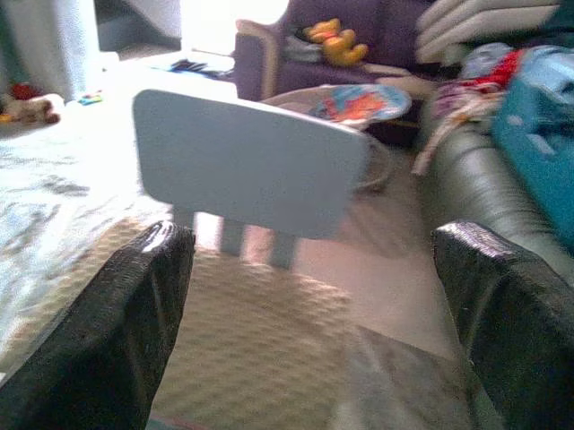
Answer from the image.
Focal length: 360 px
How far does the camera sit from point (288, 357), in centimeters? roughly 49.4 centimeters
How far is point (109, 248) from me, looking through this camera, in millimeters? roughly 591 millimeters
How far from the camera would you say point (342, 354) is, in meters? roughly 0.521 meters
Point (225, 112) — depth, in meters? roughly 0.552 meters
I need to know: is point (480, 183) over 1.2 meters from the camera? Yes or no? no
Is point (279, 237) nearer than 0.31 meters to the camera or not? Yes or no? no
